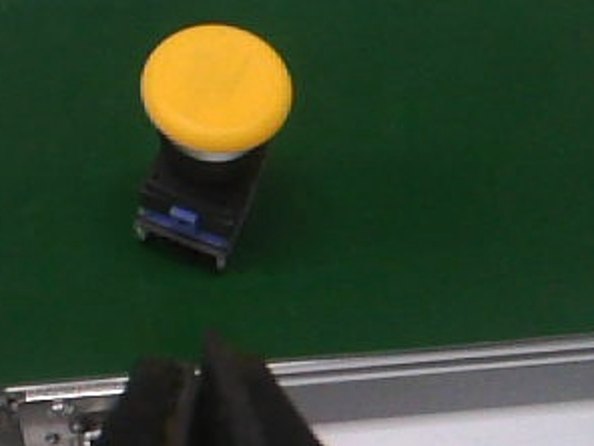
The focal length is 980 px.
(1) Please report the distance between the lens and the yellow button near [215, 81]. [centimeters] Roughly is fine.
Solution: 25 centimeters.
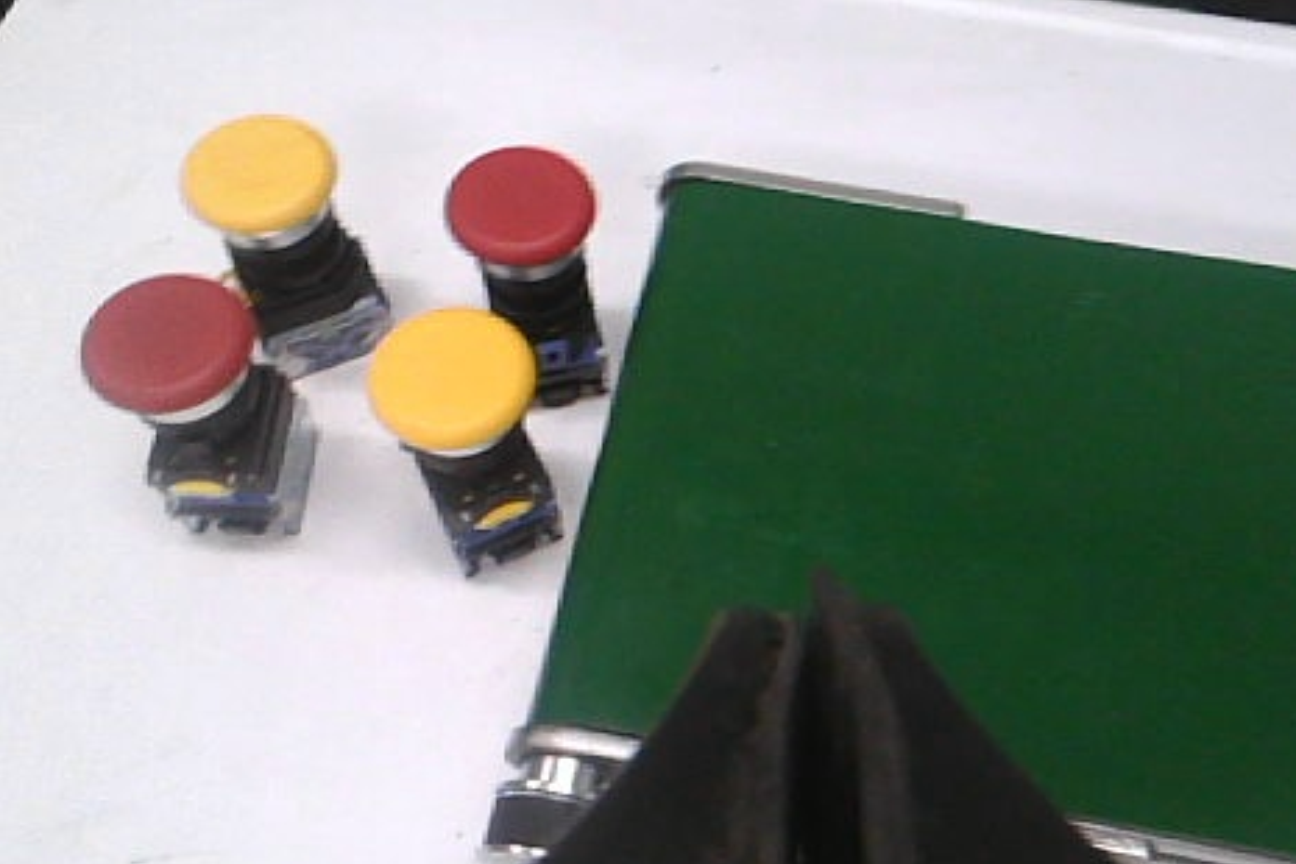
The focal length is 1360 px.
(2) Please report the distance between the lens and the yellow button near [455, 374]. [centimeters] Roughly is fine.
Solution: 32 centimeters.
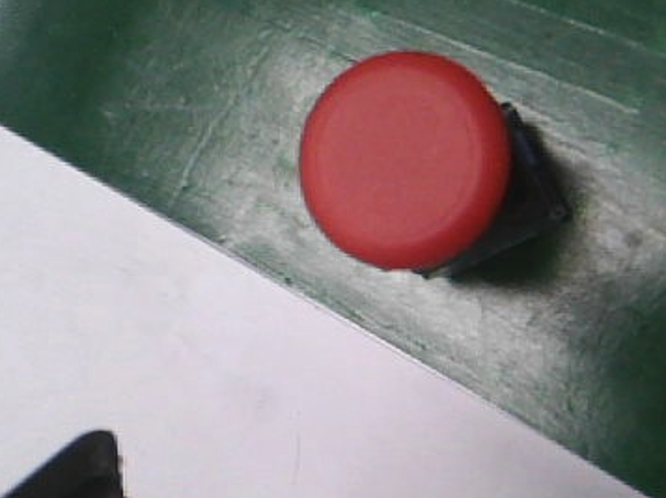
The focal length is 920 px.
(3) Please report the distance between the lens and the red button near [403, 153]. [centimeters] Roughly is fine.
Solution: 15 centimeters.
